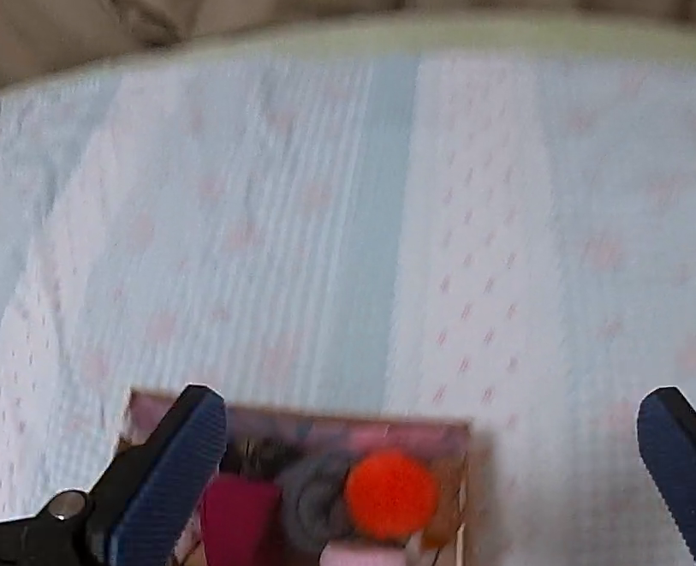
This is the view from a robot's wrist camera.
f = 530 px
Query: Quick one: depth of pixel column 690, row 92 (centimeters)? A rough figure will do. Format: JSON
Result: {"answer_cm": 60}
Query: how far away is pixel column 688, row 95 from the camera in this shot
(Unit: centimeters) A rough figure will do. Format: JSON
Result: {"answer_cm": 59}
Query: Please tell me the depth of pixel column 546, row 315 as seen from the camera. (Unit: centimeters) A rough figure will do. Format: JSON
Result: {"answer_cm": 50}
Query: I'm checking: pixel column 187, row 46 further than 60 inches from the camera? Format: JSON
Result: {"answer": false}
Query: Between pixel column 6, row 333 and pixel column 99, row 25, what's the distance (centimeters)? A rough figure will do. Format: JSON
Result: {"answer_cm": 65}
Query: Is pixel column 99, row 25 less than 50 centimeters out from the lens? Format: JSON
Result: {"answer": false}
